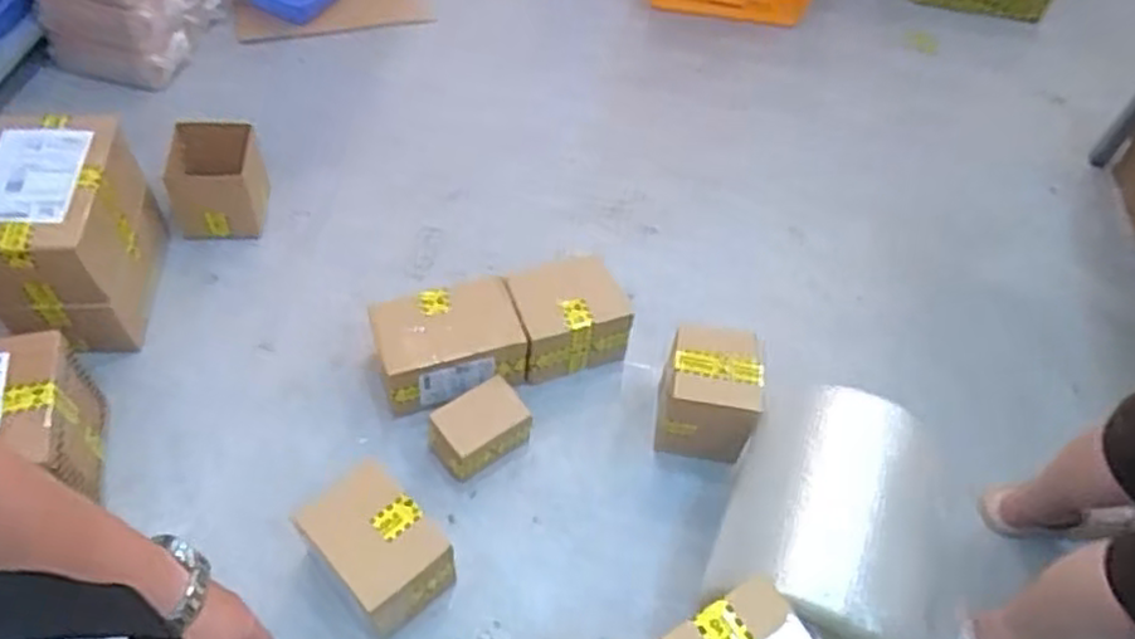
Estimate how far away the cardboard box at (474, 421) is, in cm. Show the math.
Edge pixels: (434, 455), (521, 399)
Physical size: about 17.7 cm
Apparent size = sqrt((521 - 434)^2 + (455 - 399)^2) = 103 px
Focal length: about 850 px
Depth = focal length * physical size / apparent size = 850 * 17.7 / 103 = 146.1 cm
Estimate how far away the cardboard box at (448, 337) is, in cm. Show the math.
Edge pixels: (378, 362), (521, 323)
Physical size: about 26.6 cm
Apparent size = sqrt((521 - 378)^2 + (362 - 323)^2) = 148 px
Depth = focal length * physical size / apparent size = 850 * 26.6 / 148 = 152.8 cm
